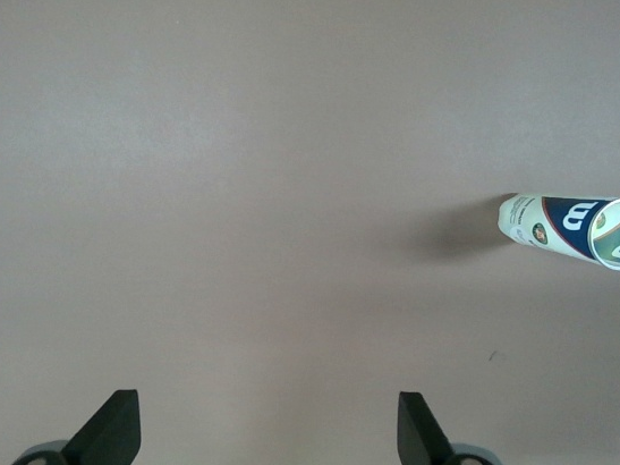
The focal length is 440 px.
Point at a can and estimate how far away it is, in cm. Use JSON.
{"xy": [608, 233], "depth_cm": 45.7}
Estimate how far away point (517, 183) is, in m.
0.648
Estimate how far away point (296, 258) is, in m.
0.656
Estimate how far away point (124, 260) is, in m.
0.647
